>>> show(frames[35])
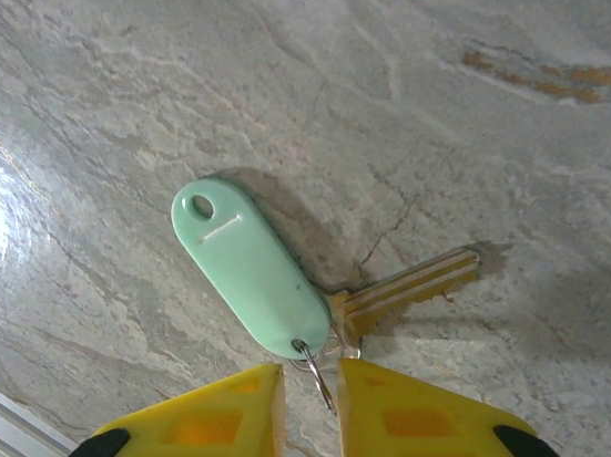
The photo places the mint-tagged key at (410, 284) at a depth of 90 mm.
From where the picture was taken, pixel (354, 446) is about 69 mm away.
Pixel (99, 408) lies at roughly 153 mm from the camera.
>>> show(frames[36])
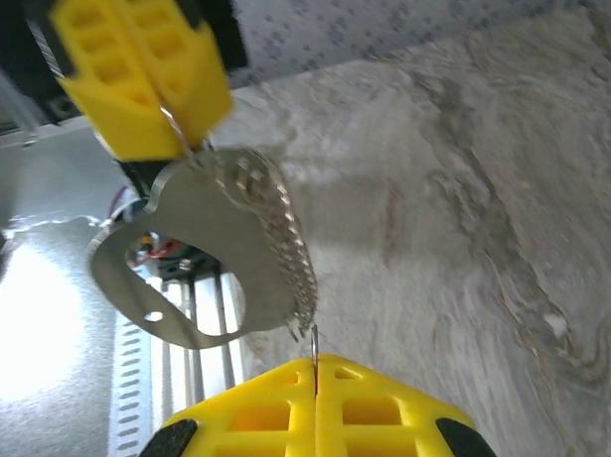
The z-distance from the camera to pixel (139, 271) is 452 mm.
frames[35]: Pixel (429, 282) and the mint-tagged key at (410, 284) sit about 4 mm from each other.
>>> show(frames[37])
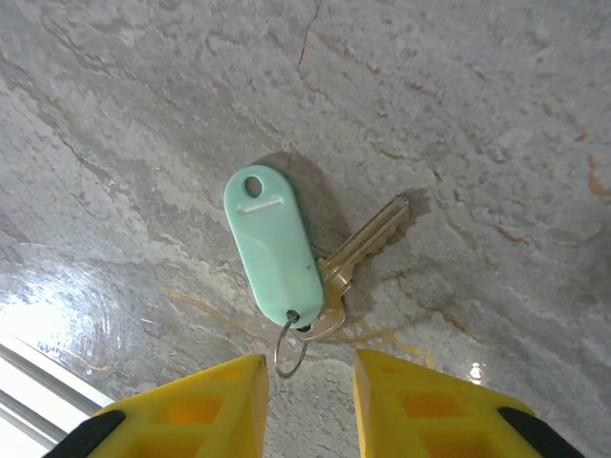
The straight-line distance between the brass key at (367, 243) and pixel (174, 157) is 63 mm.
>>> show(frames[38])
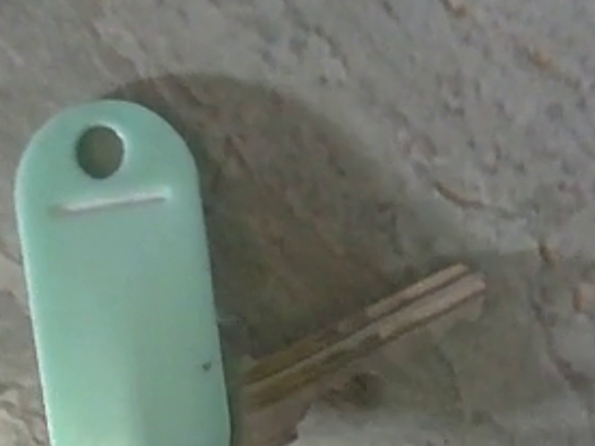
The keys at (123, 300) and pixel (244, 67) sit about 30 mm from each other.
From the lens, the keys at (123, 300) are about 90 mm away.
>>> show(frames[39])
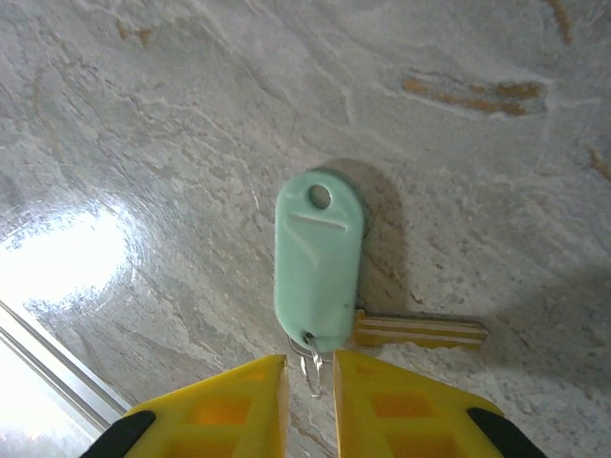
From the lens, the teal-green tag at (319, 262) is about 91 mm away.
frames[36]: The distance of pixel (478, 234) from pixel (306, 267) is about 307 mm.
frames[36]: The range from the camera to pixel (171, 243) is 457 mm.
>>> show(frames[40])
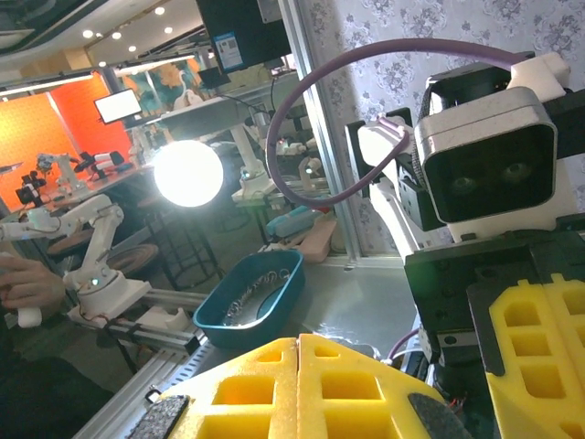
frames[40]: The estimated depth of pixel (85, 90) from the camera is 3823 mm.
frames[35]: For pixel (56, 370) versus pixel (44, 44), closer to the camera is pixel (44, 44).
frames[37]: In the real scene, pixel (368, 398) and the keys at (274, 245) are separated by 49 mm, point to point.
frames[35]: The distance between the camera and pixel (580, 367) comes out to 89 mm.
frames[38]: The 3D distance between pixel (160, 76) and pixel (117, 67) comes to 5 mm.
